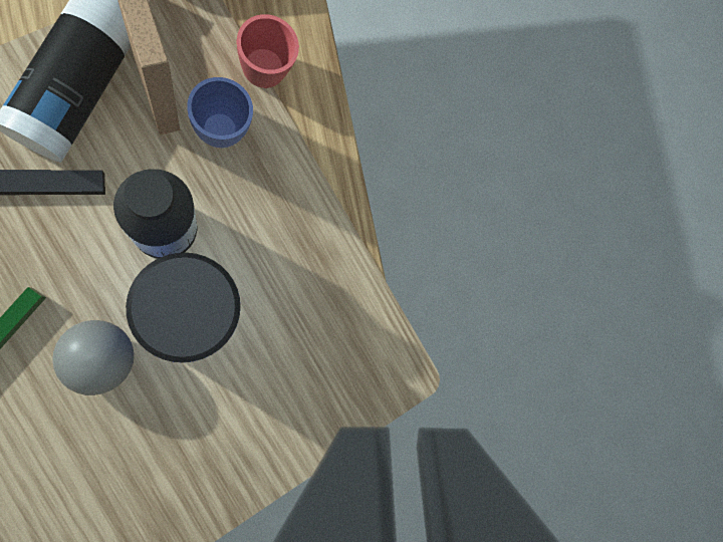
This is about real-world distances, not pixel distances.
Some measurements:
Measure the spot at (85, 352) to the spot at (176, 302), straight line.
0.090 metres

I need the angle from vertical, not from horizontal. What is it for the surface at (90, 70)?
45°

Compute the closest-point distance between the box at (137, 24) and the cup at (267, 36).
0.062 metres

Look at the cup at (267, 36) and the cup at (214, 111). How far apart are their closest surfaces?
0.020 metres

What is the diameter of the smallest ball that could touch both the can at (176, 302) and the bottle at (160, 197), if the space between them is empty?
0.011 metres

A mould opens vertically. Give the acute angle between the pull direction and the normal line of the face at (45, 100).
11°

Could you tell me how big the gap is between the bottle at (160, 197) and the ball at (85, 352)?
0.061 metres

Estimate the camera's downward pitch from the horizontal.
75°

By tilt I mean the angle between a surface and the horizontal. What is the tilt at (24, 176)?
0°

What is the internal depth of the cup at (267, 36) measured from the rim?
0.043 metres

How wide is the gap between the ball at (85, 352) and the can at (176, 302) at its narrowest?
0.012 metres

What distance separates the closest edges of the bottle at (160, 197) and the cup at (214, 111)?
0.047 metres

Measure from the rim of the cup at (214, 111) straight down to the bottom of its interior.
0.050 metres

